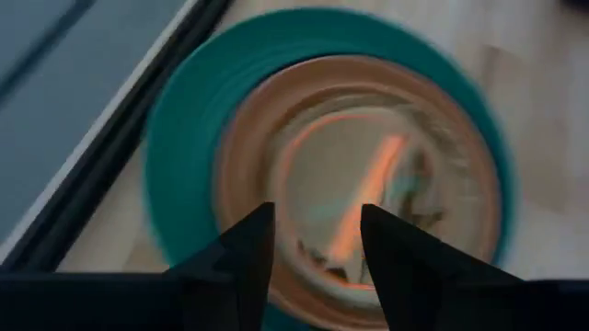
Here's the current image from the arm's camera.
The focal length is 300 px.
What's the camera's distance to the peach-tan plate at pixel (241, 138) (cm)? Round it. 17 centimeters
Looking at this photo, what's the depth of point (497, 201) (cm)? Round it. 19 centimeters
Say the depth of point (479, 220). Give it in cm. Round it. 19 centimeters
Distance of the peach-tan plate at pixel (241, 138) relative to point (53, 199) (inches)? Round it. 5 inches
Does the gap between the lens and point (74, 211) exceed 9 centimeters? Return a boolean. true
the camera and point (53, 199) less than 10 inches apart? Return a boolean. true
